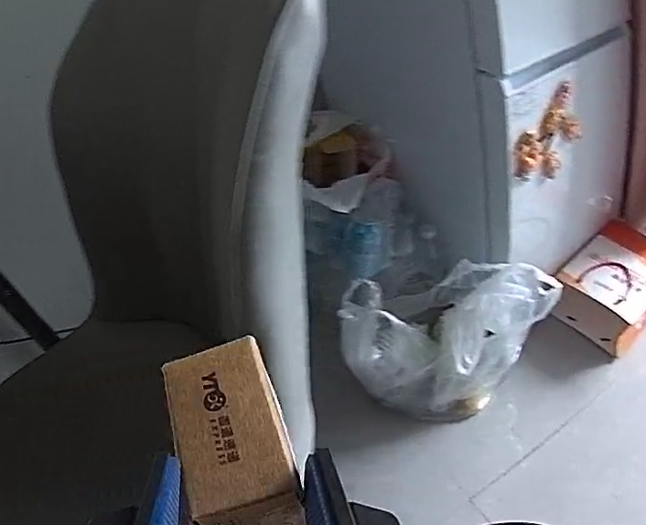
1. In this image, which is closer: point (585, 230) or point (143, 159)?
Point (143, 159).
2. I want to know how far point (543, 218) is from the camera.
101.8 centimeters.
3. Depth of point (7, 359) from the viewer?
109.8 centimeters.
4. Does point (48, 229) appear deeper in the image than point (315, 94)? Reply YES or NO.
NO.
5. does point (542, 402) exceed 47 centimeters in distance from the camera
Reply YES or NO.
YES.
